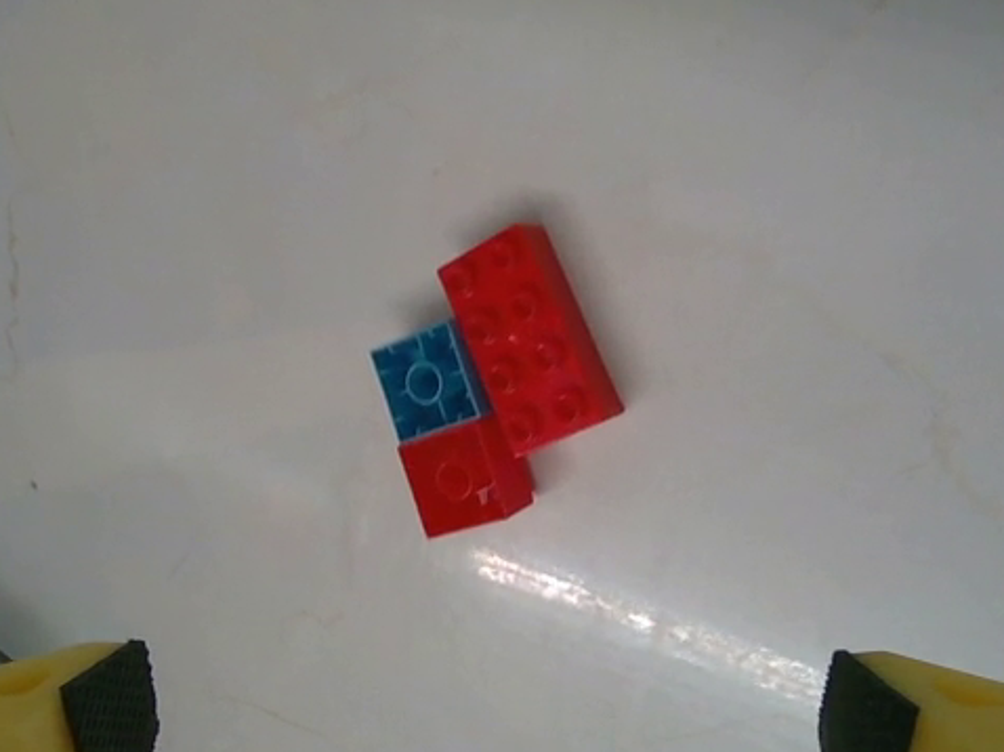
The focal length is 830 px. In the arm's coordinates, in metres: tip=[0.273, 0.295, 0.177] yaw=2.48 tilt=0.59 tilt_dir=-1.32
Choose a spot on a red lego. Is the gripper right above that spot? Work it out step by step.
Red lego: at (538, 364)
Spot straight below the gripper: (751, 452)
Offset right in the image ≈ -0.058 m
Offset up in the image ≈ 0.024 m
Image right, in the arm's axes = (cos(yaw), sin(yaw)) = (cos(2.48), sin(2.48)) = (-0.789, 0.614)
Image up, in the arm's axes = (-sin(yaw), cos(yaw)) = (-0.614, -0.789)
Move = offset right × image right + offset up × image up = -0.058 × (-0.789, 0.614) + 0.024 × (-0.614, -0.789) = (0.031, -0.055) m
Goal = tip + move = (0.273, 0.295) + (0.031, -0.055) = (0.304, 0.240) m
Length of the move = √(0.031² + (-0.055)²) = 0.063 m
Lined up (within 0.02 m)? 0.063 ≥ 0.02, so no
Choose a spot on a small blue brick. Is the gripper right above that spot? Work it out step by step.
Small blue brick: at (427, 374)
Spot straight below the gripper: (751, 452)
Offset right in the image ≈ -0.096 m
Offset up in the image ≈ 0.019 m
Image right, in the arm's axes = (cos(yaw), sin(yaw)) = (cos(2.48), sin(2.48)) = (-0.789, 0.614)
Image up, in the arm's axes = (-sin(yaw), cos(yaw)) = (-0.614, -0.789)
Move = offset right × image right + offset up × image up = -0.096 × (-0.789, 0.614) + 0.019 × (-0.614, -0.789) = (0.064, -0.074) m
Goal = tip + move = (0.273, 0.295) + (0.064, -0.074) = (0.337, 0.221) m
Length of the move = √(0.064² + (-0.074)²) = 0.098 m
Lined up (within 0.02 m)? 0.098 ≥ 0.02, so no
